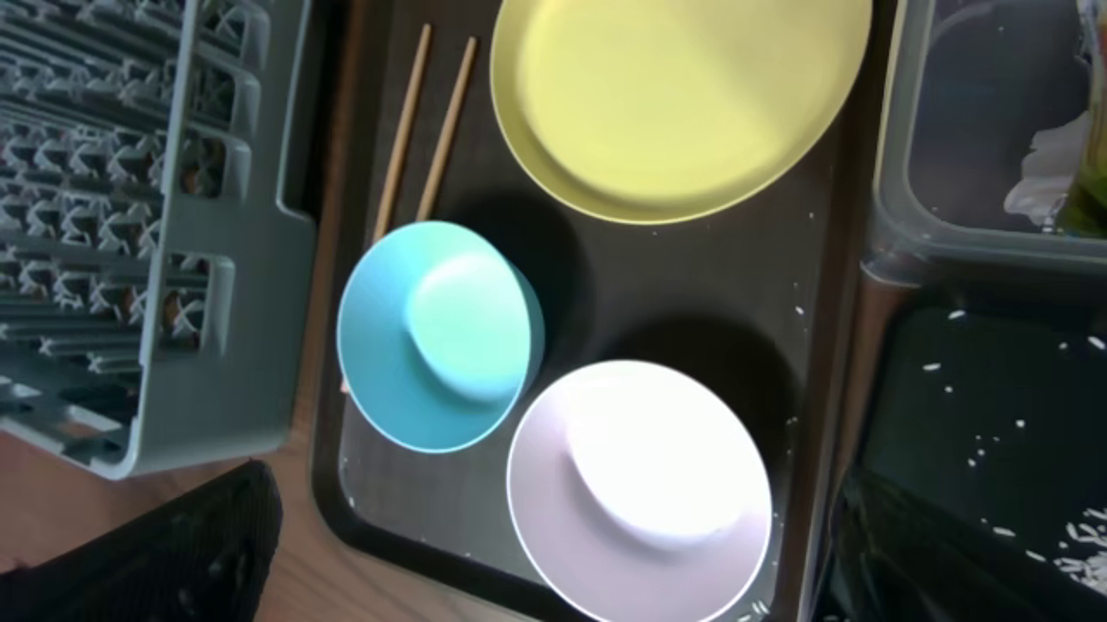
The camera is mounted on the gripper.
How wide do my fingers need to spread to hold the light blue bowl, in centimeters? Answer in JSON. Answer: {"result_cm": 12}
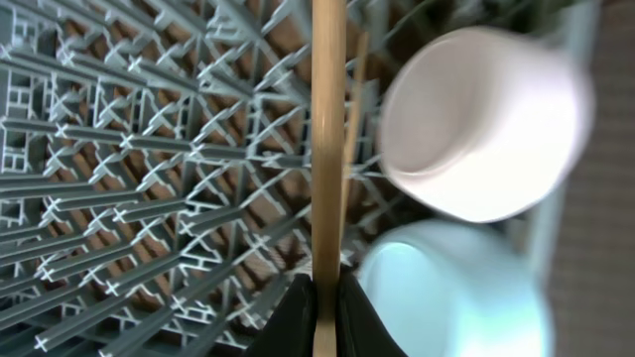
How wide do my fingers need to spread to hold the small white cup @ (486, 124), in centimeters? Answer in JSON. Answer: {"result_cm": 11}
